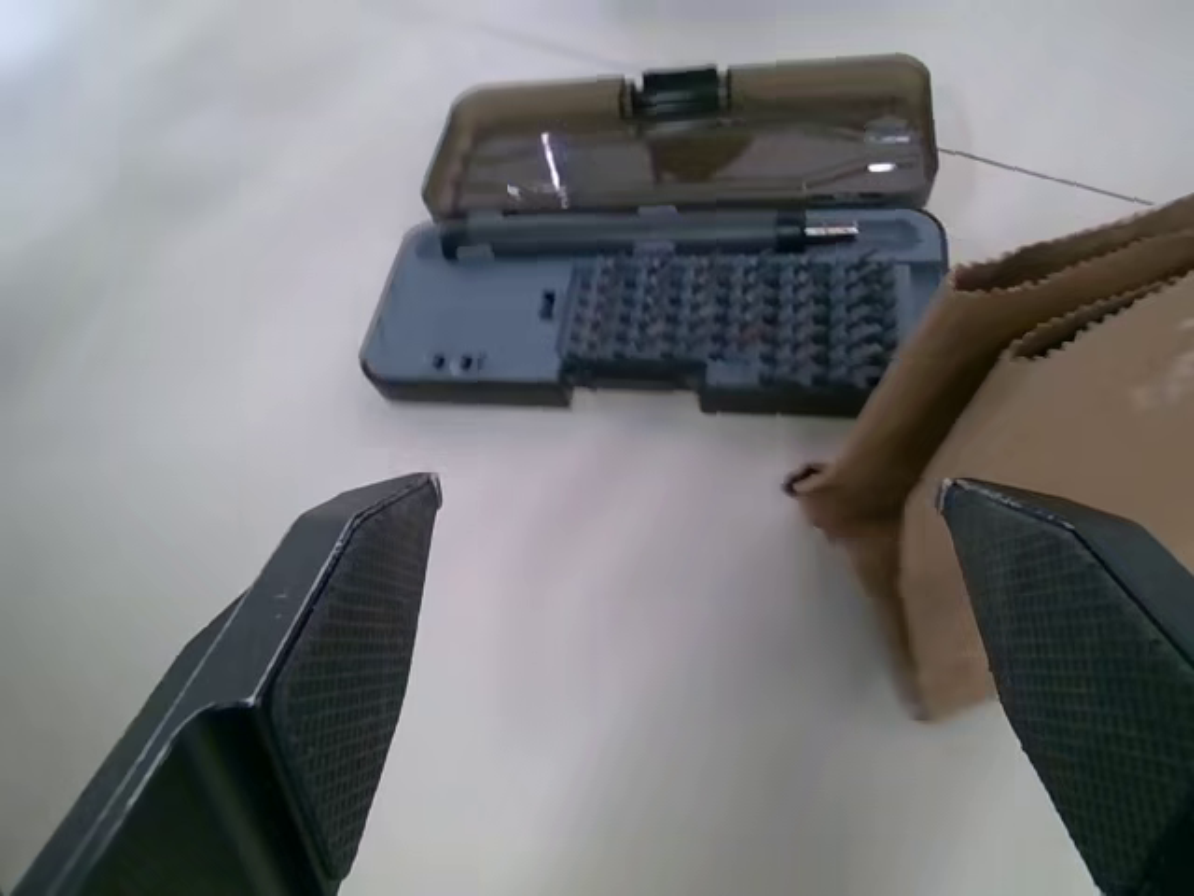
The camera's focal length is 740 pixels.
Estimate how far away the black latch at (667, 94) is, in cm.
33.9
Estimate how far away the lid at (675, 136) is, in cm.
32.3
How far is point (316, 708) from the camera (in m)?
0.06
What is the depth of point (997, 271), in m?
0.11
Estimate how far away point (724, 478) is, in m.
0.24
